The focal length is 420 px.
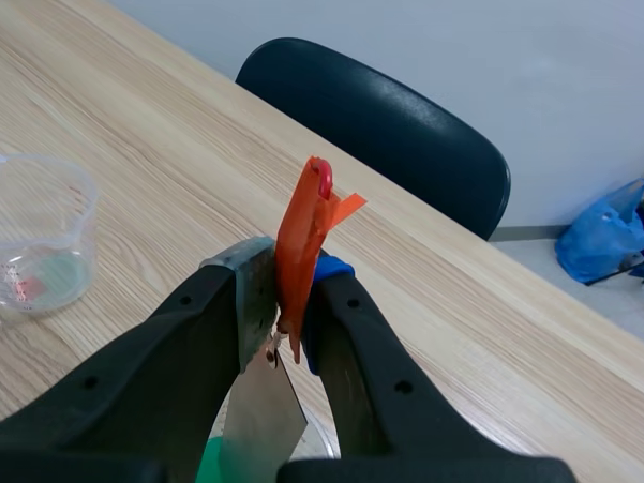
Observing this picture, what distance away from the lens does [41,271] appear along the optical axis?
0.29m

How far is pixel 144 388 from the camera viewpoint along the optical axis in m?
0.07

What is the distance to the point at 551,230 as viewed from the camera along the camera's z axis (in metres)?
1.81

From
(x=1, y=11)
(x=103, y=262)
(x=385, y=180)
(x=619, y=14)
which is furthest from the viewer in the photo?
(x=619, y=14)

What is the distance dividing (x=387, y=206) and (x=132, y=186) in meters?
0.29

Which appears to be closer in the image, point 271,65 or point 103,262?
point 103,262

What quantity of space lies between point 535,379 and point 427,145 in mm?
320

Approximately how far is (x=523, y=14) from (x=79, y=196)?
110.4 cm

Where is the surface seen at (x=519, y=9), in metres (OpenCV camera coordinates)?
(0.476, -0.561, 1.002)

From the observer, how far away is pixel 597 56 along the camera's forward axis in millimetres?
1174

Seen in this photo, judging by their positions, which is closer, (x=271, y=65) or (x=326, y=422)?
(x=326, y=422)

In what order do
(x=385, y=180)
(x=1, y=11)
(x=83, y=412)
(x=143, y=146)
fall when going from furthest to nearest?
(x=1, y=11) → (x=385, y=180) → (x=143, y=146) → (x=83, y=412)

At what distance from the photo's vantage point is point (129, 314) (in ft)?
1.08

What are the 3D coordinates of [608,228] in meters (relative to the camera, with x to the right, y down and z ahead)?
(1.109, -0.050, 1.607)

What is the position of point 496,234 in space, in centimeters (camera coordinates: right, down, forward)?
(71.8, -3.1, 171.9)

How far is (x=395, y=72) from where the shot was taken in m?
1.04

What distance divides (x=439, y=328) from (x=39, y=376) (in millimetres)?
326

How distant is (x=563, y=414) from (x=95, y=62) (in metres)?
0.69

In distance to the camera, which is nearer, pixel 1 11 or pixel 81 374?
pixel 81 374

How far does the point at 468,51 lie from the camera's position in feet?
3.46

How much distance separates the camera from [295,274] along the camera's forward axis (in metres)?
0.11

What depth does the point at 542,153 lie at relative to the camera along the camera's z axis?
4.682 feet

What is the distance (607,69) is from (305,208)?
1.49 m
